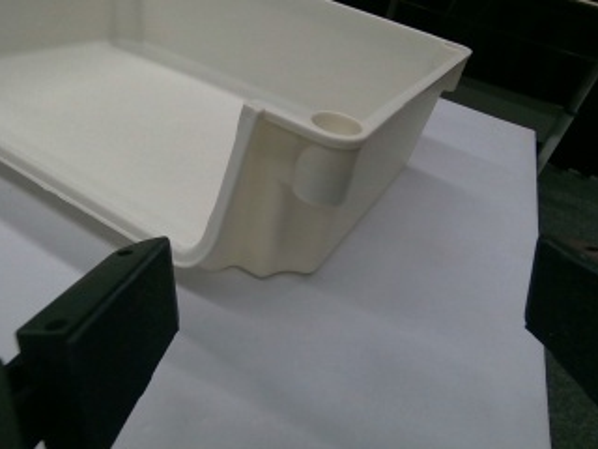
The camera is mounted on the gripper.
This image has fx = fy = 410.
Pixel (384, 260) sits 204 millimeters from the camera.
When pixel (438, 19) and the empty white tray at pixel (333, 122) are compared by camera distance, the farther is pixel (438, 19).
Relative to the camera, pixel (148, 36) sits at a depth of 362 millimeters.
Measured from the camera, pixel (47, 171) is 172 millimeters away.
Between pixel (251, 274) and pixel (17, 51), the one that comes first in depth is pixel (251, 274).
